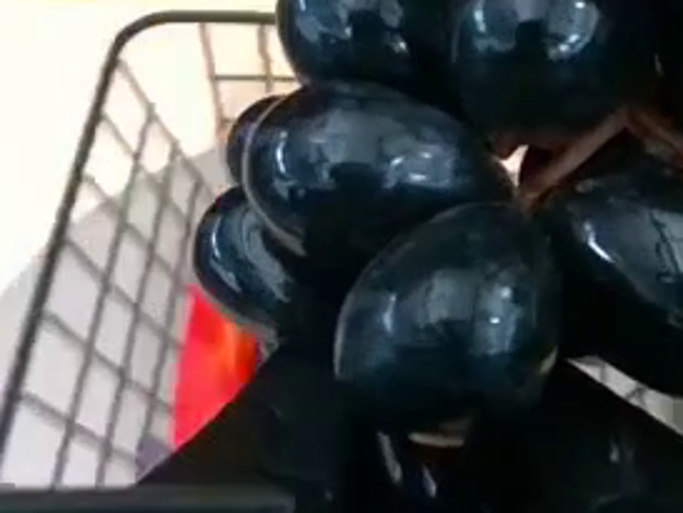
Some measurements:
1. Tell me the distance from the viewpoint to the spot at pixel x=28, y=241. Report lengths in centimetres.
44.1 cm.
2. distance from camera to the spot at pixel x=341, y=451? Report lengths in centimetres.
6.8 cm.
3. What distance is there between the spot at pixel x=101, y=56 and the spot at pixel x=178, y=479? Report lengths in centimetres.
48.6 cm.
4. Of the two, the spot at pixel x=101, y=56 and the spot at pixel x=218, y=461, which one is farther back?
The spot at pixel x=101, y=56.
5. Checking: how far is the spot at pixel x=86, y=246 from my camera right now? Report lengths in centimetres.
43.7 cm.
6. For this image, is the camera closer to the spot at pixel x=178, y=479 or not, when compared with the spot at pixel x=41, y=58? (yes/no)
Yes.
7. I'd like to know the distance between the spot at pixel x=41, y=58 and the spot at pixel x=341, y=451. Report lengths in centimetres.
49.6 cm.
